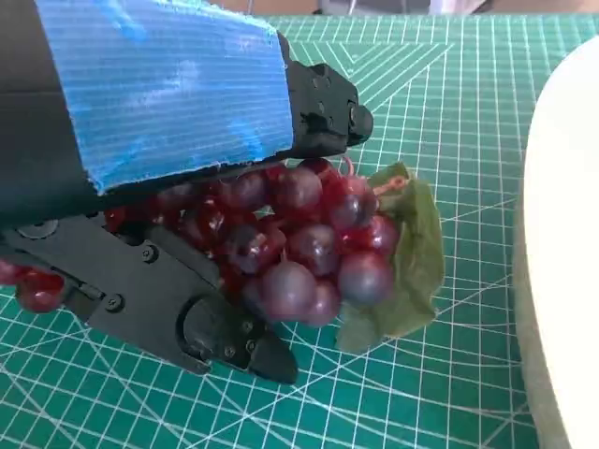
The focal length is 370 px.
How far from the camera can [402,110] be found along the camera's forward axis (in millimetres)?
216

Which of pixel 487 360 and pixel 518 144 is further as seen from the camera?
pixel 518 144

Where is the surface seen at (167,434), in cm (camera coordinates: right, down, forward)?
(-4.7, 7.4, 12.9)

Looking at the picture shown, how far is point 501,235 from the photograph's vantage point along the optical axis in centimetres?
16.1

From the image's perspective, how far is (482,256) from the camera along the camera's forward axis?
0.156 meters

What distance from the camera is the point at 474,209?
17.0 cm

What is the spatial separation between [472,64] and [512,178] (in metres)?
0.101

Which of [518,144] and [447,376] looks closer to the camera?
[447,376]

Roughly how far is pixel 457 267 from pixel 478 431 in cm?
6.1

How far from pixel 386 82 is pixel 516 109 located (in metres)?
0.077

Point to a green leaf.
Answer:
(413, 253)

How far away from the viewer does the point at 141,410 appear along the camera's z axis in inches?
5.31

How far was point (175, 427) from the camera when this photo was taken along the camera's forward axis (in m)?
0.130

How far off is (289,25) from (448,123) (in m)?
0.168

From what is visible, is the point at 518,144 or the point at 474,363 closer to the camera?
the point at 474,363

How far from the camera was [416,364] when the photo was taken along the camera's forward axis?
13.4 cm

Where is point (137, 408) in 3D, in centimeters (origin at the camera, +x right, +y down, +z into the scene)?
(-6.0, 6.8, 13.5)

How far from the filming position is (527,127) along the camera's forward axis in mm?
198
